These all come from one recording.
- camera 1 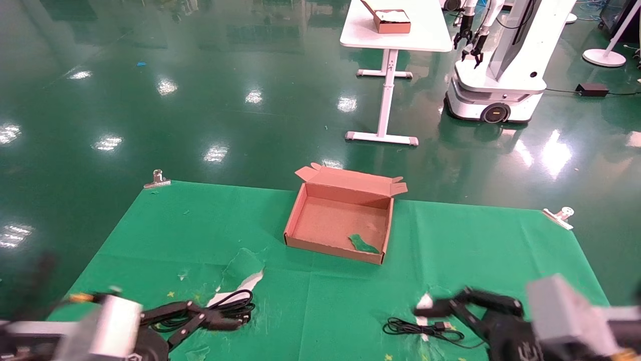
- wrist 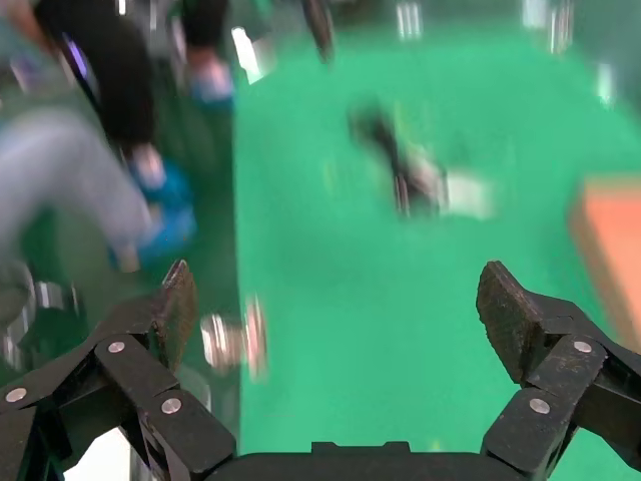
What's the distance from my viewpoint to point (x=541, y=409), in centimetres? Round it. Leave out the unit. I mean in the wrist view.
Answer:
8
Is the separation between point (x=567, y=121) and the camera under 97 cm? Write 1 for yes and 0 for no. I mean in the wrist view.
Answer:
1
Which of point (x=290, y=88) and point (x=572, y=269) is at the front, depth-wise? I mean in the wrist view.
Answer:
point (x=572, y=269)
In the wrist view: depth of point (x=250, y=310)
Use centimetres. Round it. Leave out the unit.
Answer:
47
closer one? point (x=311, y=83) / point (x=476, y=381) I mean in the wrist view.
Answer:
point (x=476, y=381)
